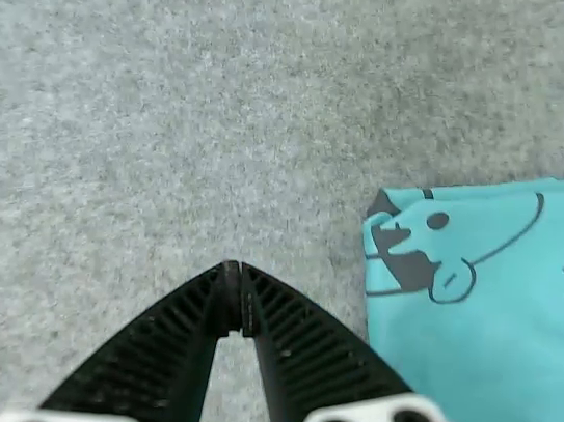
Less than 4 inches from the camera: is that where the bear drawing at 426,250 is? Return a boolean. false
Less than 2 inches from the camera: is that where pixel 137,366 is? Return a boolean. false
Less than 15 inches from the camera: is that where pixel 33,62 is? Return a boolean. true
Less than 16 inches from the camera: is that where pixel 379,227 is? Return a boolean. true
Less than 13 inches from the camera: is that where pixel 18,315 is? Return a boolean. true
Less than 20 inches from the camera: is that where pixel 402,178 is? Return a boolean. true
